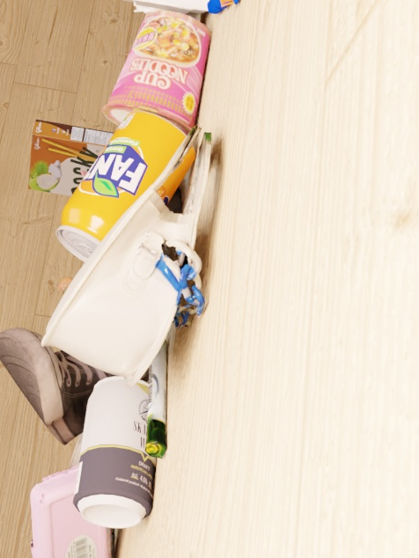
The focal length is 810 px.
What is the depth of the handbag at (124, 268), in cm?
61.8
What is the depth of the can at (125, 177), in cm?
75.7
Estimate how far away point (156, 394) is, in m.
0.679
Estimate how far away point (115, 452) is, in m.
0.658
